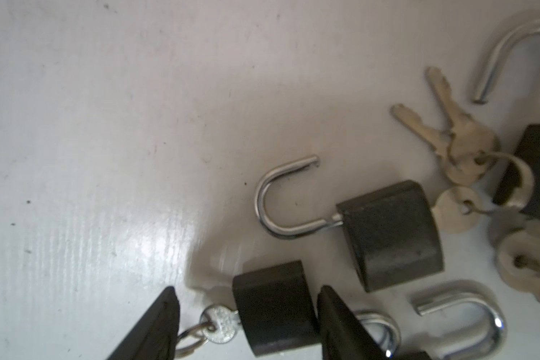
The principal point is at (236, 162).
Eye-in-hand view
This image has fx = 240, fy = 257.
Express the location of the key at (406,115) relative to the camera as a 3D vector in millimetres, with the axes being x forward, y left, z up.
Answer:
(88, -58, 16)
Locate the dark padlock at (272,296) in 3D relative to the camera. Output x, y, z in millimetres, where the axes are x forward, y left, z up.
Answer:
(92, -9, -48)
